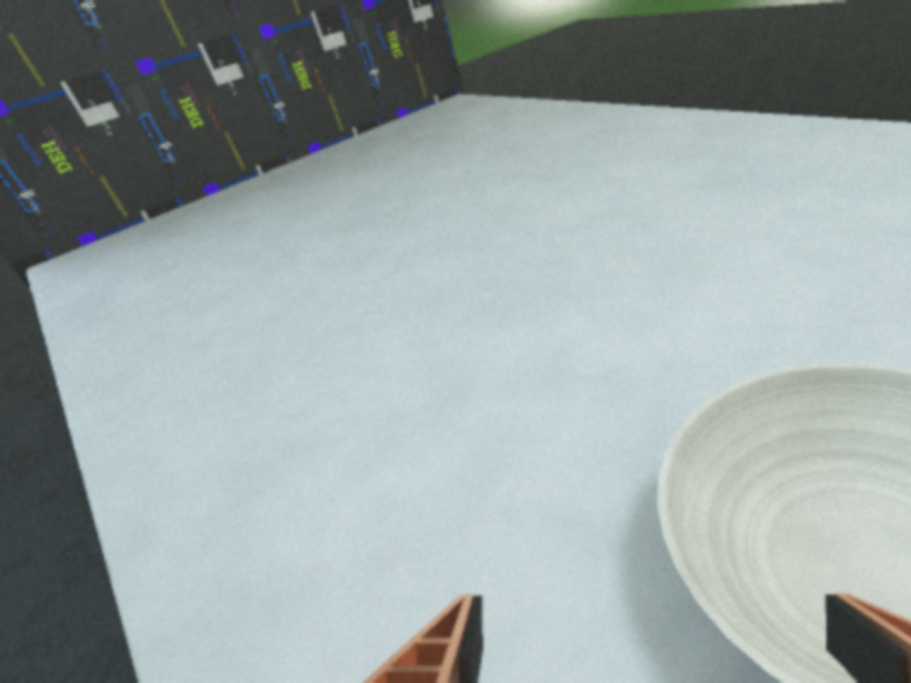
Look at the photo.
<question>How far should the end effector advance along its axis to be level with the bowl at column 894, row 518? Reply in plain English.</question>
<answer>Along where the gripper points, the separation between its tips and the bowl is 0.105m.</answer>
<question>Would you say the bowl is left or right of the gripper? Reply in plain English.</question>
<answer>The lateral correction needed for the bowl is to the right.</answer>
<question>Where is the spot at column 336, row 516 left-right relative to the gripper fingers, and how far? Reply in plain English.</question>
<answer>For the fingers to line up with the spot at column 336, row 516, the hand should shift 0.136m left.</answer>
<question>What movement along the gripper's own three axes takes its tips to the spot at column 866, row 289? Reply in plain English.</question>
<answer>The TCP reaches the spot at column 866, row 289 after a tool-frame translation of 0.190m right, 0.107m up and 0.240m forward.</answer>
